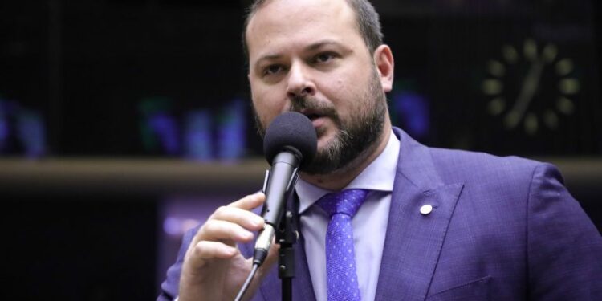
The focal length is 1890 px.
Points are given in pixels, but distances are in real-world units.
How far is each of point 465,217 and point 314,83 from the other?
1.56ft

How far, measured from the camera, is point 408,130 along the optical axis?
1263 cm

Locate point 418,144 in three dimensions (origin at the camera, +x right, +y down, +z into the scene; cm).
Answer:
(31, -2, 496)

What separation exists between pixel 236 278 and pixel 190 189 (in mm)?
9249

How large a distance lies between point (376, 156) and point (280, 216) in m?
1.29

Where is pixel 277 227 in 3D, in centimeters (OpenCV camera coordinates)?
(-4, 14, 351)

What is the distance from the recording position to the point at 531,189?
4.40 metres

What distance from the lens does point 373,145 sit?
4695 millimetres

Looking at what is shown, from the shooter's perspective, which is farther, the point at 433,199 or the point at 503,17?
the point at 503,17

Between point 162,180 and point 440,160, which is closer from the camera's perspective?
point 440,160

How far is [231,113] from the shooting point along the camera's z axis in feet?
42.6

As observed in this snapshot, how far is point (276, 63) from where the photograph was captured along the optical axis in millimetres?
4586

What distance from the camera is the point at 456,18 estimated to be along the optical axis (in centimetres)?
1279

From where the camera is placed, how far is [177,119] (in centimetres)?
1306

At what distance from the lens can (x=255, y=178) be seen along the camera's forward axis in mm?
13078

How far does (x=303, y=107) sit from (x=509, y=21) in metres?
8.45

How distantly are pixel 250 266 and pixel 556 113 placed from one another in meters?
8.84

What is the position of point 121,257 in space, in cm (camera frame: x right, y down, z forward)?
(-138, 82, 1451)

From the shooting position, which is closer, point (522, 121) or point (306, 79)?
point (306, 79)

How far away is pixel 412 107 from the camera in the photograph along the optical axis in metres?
12.7

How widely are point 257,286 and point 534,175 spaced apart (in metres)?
0.81
